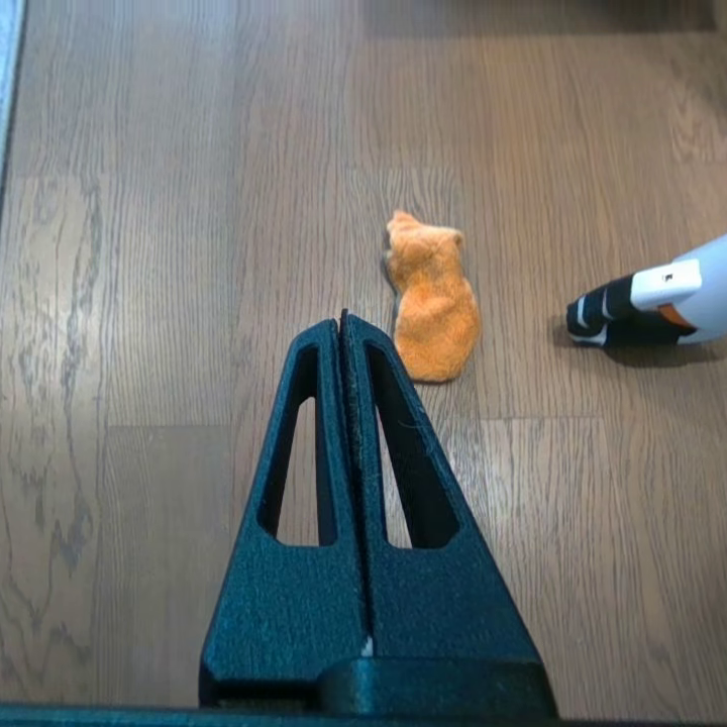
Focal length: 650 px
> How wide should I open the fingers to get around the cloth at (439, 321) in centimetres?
Approx. 7.4 centimetres.
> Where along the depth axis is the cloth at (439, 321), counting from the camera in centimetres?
Approx. 65.5 centimetres.
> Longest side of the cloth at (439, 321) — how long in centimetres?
Approx. 16.0 centimetres.
